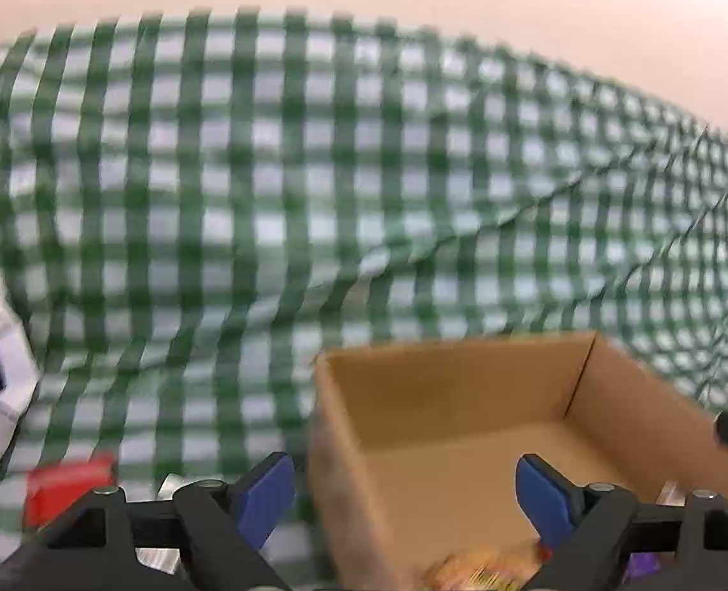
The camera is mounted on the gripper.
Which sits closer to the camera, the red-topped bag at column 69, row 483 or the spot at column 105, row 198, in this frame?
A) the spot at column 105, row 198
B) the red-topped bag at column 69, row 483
B) the red-topped bag at column 69, row 483
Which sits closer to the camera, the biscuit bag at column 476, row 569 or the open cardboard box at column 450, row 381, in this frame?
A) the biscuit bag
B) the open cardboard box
A) the biscuit bag
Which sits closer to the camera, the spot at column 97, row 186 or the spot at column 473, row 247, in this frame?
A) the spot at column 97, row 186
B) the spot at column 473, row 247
A) the spot at column 97, row 186
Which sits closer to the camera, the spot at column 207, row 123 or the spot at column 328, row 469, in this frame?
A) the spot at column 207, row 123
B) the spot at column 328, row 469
B) the spot at column 328, row 469
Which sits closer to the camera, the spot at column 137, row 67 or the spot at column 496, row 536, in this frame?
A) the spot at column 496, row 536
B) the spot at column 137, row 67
A) the spot at column 496, row 536
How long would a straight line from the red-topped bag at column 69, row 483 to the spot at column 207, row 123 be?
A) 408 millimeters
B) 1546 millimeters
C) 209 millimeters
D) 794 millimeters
A) 408 millimeters
